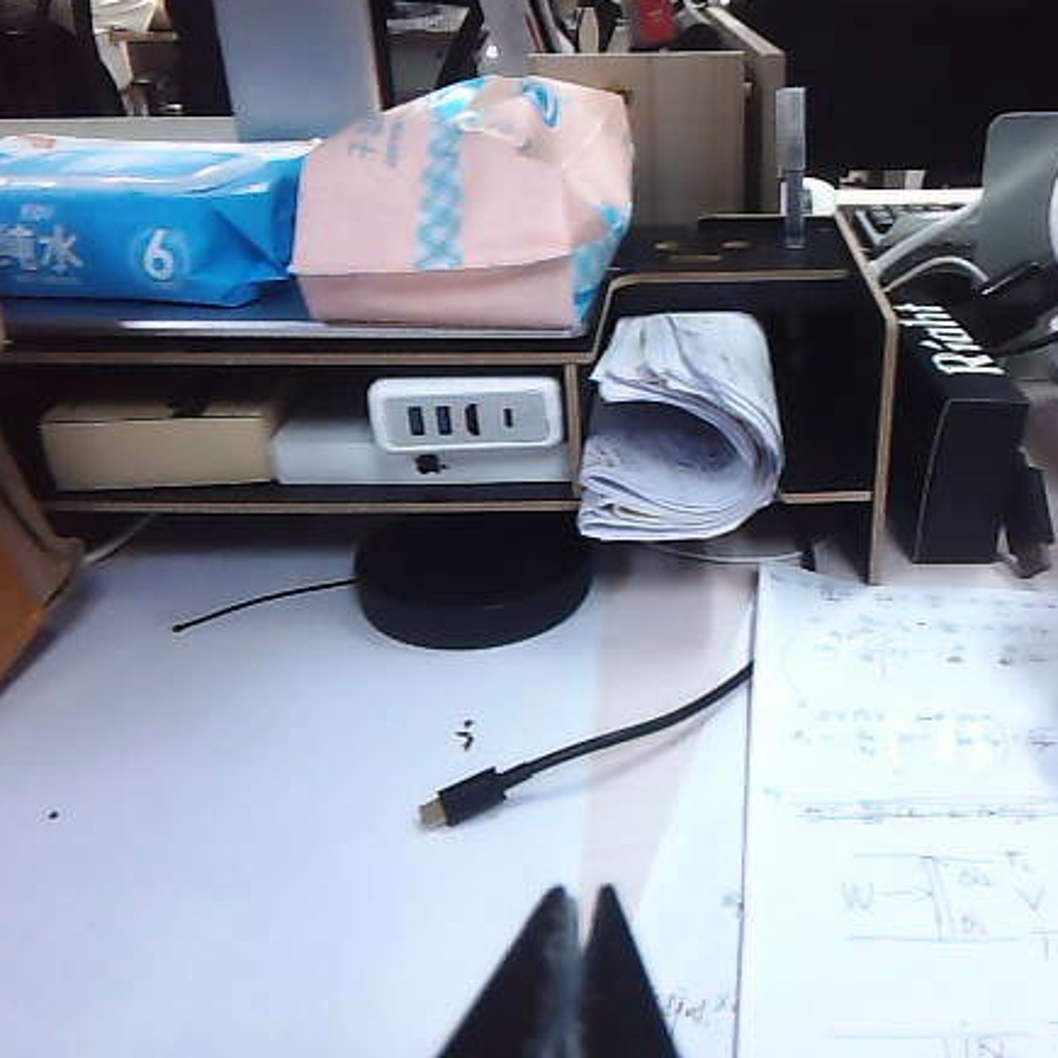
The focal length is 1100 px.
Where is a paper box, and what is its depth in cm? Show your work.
Position in the image: (183, 431)
Edges: (42, 437), (275, 427)
Apparent span = sqrt((275 - 42)**2 + (437 - 427)**2) = 233 px
Actual span ~ 9.3 cm
Depth = focal length * actual span / apparent span = 1100 * 9.3 / 233 = 43.9 cm
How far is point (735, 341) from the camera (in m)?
0.466
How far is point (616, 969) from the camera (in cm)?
8.3
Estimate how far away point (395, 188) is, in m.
0.415
